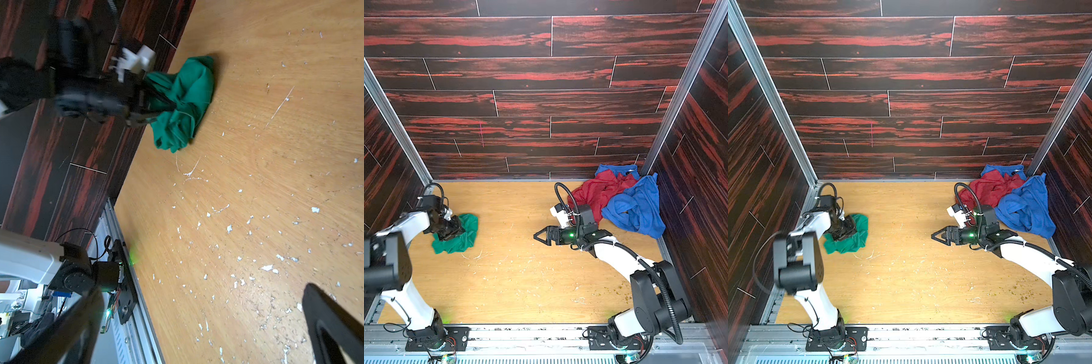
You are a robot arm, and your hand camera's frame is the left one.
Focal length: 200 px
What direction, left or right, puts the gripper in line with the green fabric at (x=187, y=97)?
Left.
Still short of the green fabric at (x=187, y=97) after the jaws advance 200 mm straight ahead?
Yes.
